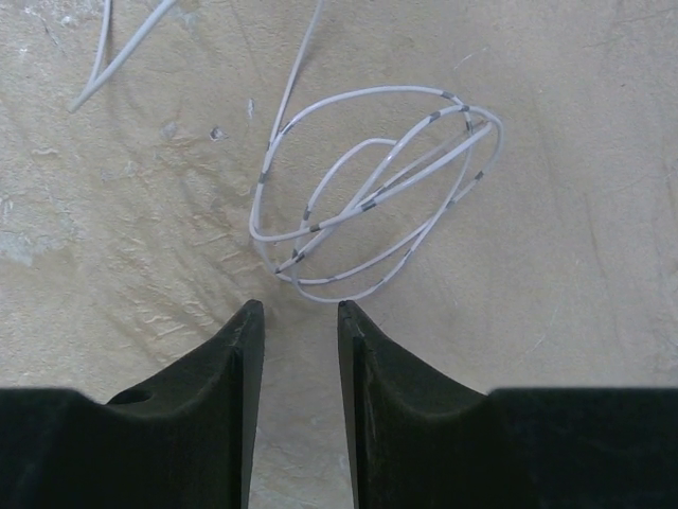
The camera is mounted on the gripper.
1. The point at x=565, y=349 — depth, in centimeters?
About 20.5 cm.
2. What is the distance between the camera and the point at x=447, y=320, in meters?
About 0.181 m.
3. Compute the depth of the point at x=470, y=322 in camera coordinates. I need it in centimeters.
About 18.5 cm.
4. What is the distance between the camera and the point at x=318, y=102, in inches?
About 5.8 in.
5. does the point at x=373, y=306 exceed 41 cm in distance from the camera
No.
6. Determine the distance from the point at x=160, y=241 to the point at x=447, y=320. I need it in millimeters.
About 110 mm.
